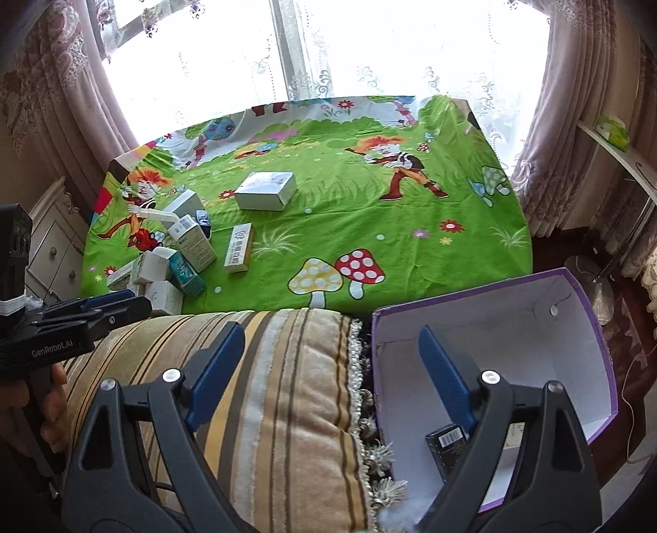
Which of the striped cushion at 267,390 and the surface at 491,183 is at the greater distance from the camera?
Answer: The surface at 491,183
For this image, is the camera closer to the green cartoon cloth at 370,230 or not, when compared with the dark box at 446,445?
Answer: No
So how far is the dark box at 446,445 from the surface at 291,222? Give it in centimeters. No need to be exact.
Answer: Approximately 37 cm
So which is further, the surface at 494,196 or the surface at 203,191?
Answer: The surface at 203,191
